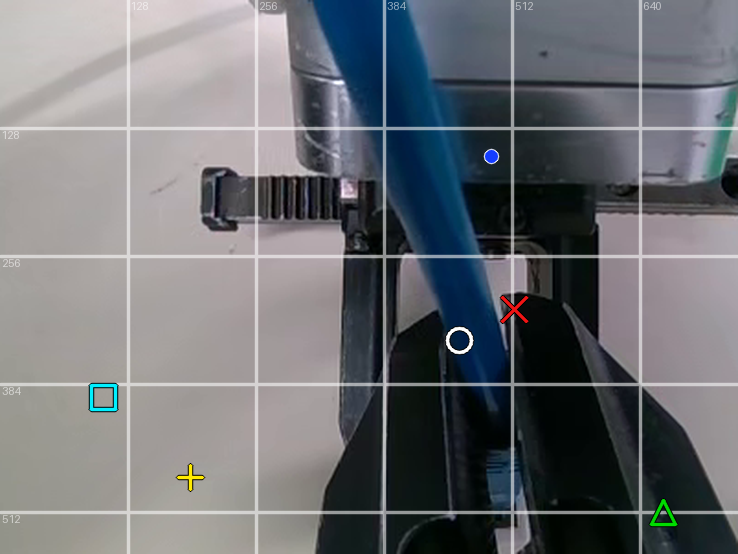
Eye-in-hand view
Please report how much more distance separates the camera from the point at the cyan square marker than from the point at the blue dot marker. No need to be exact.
10 centimeters
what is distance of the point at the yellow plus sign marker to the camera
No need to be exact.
17 centimeters
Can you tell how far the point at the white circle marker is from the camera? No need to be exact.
7 centimeters
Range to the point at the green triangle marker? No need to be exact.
6 centimeters
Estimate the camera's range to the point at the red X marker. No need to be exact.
9 centimeters
